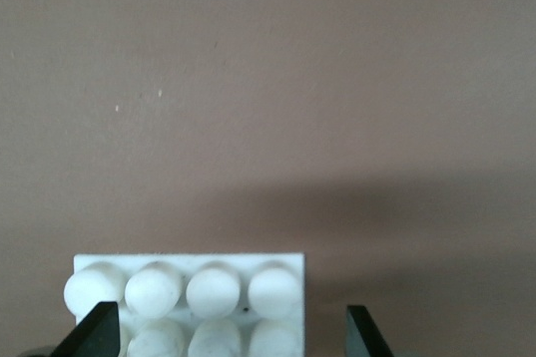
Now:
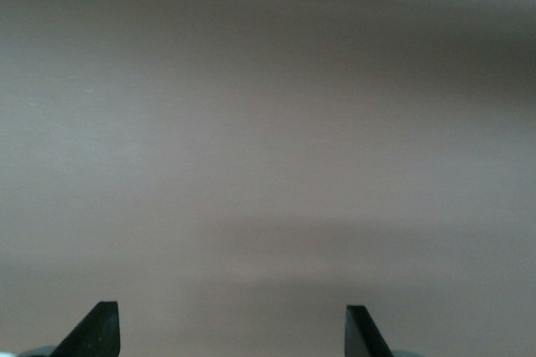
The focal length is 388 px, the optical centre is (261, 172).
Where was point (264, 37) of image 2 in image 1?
out of view
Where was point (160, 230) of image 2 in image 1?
[503, 13]
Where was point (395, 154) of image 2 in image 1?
out of view
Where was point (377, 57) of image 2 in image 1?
out of view
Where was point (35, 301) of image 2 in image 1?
[322, 163]
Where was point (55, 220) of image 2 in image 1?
[329, 27]
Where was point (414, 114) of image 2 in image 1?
out of view
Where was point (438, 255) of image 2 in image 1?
out of view
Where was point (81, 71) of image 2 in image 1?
out of view
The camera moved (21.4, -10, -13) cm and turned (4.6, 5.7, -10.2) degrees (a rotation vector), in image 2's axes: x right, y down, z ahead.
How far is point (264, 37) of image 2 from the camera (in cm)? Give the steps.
Same point in image 1: out of view, so can't triangulate
Depth by eye ≈ 36.8 cm
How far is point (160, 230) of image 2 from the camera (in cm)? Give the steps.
Same point in image 1: (503, 13)
Lens distortion: small
Corrected for the turn = (503, 13) rotated by (-4.6, -5.7, 10.2) degrees = (467, 94)
Shift in x = 467 − 160 = 307 px
Pixels from centre = 467 − 261 = 206 px
Depth = (focal length × move right − pixels from centre × move ahead) / shift = (388 × 21.4 − 206 × (-13)) / 307 = (8303.2 − (-2678)) / 307 = 10981.2 / 307 = 35.8 cm
